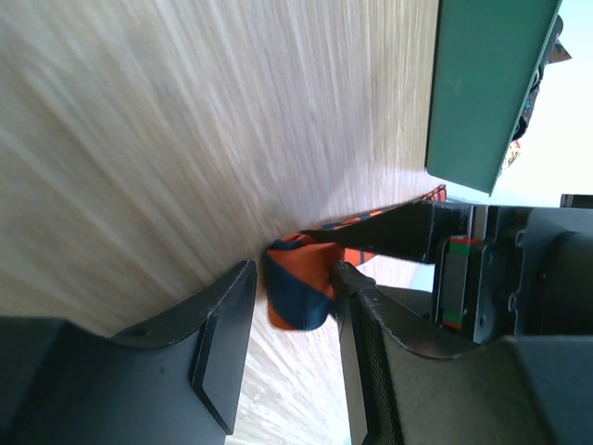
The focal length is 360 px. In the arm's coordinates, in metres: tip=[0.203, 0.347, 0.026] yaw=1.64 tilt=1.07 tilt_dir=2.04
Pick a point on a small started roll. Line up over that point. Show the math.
Small started roll: pixel (296, 288)
Going straight down, the gripper lands at: (291, 266)
Gap right in the picture: about -0.003 m
Gap up in the picture: about -0.008 m
Picture right, in the arm's axes = (cos(yaw), sin(yaw)) = (cos(1.64), sin(1.64)) = (-0.069, 0.998)
Picture up, in the arm's axes = (-sin(yaw), cos(yaw)) = (-0.998, -0.069)
Move = gap right * picture right + gap up * picture up = -0.003 * (-0.069, 0.998) + (-0.008) * (-0.998, -0.069) = (0.008, -0.002) m
Target = tip + move = (0.203, 0.347) + (0.008, -0.002) = (0.211, 0.345) m
Length of the move = sqrt(0.008^2 + (-0.002)^2) = 0.008 m
Lined up before moving (within 0.02 m)? 0.008 < 0.02, so yes
